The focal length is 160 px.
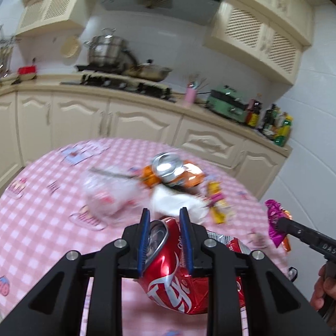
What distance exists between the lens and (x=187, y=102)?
1073 mm

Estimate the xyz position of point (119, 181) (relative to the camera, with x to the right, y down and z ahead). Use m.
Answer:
(-0.069, 0.020, 0.220)

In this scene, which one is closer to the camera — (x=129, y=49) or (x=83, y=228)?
(x=83, y=228)

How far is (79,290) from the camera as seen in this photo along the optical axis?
0.150 ft

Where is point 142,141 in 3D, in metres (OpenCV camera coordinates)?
(-0.077, -0.080, 0.474)

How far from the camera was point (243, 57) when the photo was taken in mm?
934

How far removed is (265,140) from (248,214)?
2.577 feet

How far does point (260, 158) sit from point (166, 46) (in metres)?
1.131

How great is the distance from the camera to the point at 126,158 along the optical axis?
367 millimetres

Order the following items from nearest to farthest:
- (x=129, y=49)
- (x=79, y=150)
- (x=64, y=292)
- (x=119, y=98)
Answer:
(x=64, y=292) → (x=79, y=150) → (x=119, y=98) → (x=129, y=49)

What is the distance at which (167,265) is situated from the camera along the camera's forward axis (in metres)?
0.081

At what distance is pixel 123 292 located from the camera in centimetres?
13.1

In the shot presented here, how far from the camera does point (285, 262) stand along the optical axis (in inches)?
8.28

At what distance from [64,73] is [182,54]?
110.2 centimetres

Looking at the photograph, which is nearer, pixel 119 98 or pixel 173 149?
pixel 173 149

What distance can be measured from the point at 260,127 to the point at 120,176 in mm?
1198

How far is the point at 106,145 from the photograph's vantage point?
0.393m
